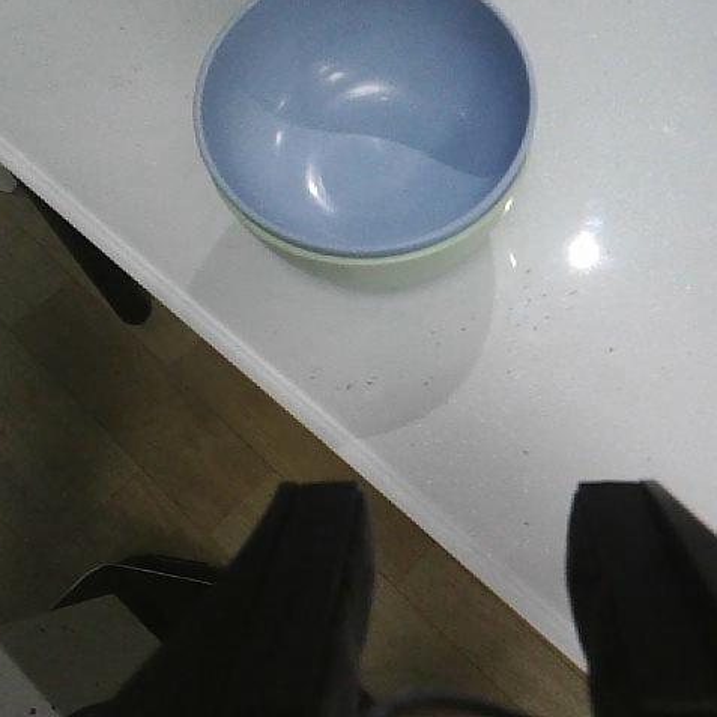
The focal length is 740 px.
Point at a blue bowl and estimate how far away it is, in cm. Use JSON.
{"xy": [364, 122], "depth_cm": 36.4}
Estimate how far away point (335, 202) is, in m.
0.355
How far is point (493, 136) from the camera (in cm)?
32.9
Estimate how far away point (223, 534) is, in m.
1.066
